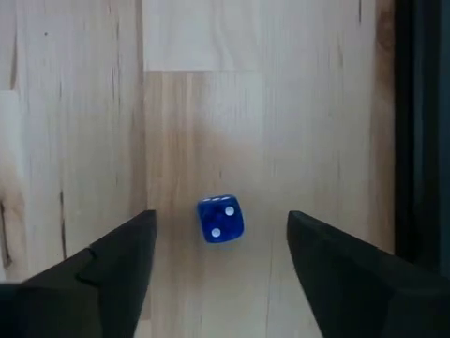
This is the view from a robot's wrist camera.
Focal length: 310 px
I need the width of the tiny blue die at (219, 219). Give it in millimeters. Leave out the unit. 14
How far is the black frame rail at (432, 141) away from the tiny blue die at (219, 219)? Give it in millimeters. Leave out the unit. 77
